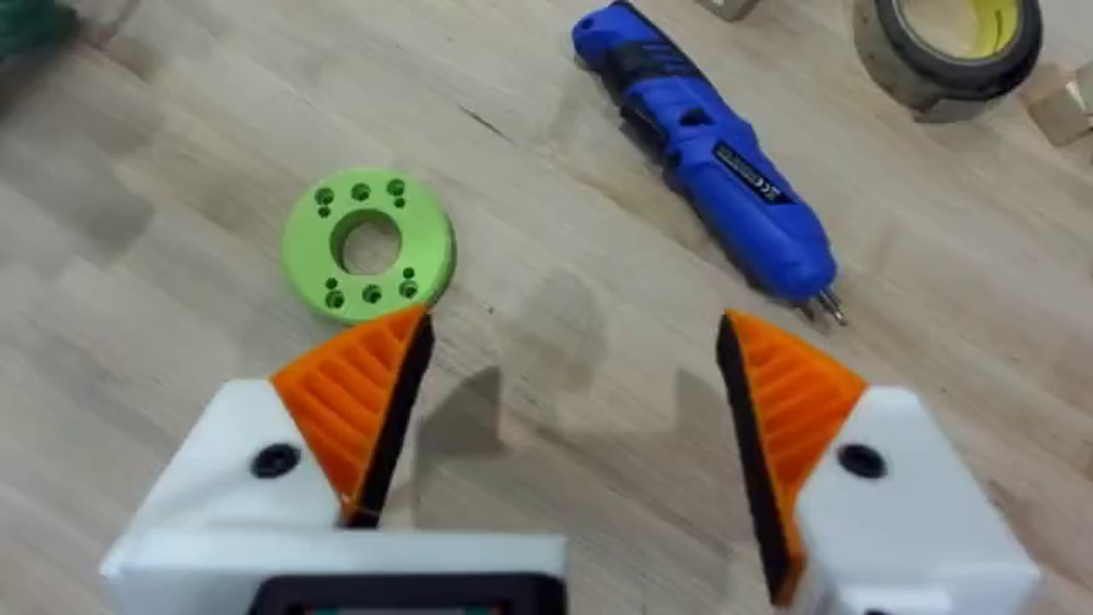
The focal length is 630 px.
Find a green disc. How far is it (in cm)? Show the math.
Location: (359, 195)
Edges: (284, 263), (448, 221)
Apparent size = sqrt((448 - 284)^2 + (263 - 221)^2) = 169 px
Real size ≈ 8.8 cm
Depth = focal length * real size / apparent size = 630 * 8.8 / 169 = 32.8 cm
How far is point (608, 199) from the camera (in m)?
0.370
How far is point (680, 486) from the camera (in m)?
0.340
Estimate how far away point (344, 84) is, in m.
0.372
